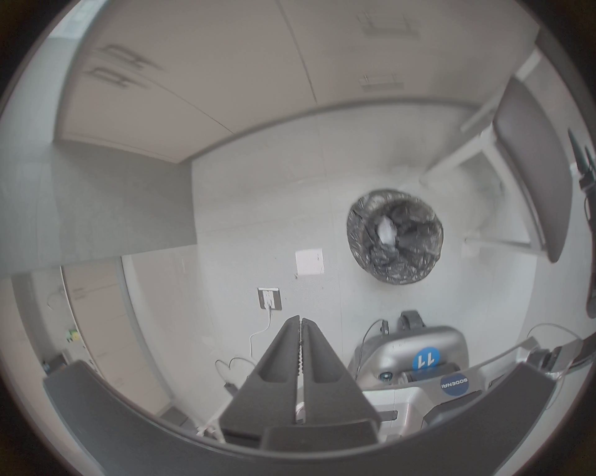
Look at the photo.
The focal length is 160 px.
Taking 190 centimeters as the threshold, is the point at (213, 198) beyond it from the camera?
A: Yes
B: No
B
Estimate depth: the point at (170, 286).
A: 173.1 centimeters
B: 55.2 centimeters
C: 31.1 centimeters
D: 97.7 centimeters
D
the depth at the point at (426, 311)?
A: 27.5 centimeters
B: 13.7 centimeters
C: 55.3 centimeters
C
What's the 3D distance the point at (381, 179) to the point at (435, 184)?
A: 11.8 centimeters
B: 24.2 centimeters
C: 49.8 centimeters
B
Can you measure the point at (426, 311) to the point at (170, 286)?
A: 288.8 centimeters
B: 159.0 centimeters
C: 87.5 centimeters
D: 48.2 centimeters
B
